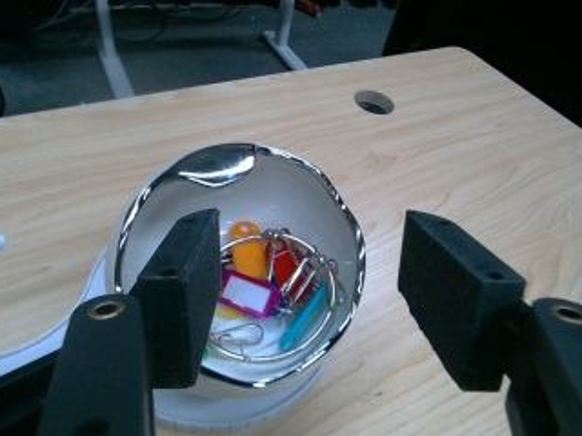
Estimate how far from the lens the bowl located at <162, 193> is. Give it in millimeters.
195mm
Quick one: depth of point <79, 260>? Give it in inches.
10.7in
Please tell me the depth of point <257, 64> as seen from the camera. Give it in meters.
1.719m
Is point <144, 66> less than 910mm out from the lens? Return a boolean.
false
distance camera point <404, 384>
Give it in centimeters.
26.3cm
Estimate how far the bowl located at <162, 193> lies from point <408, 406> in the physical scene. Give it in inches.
7.9in
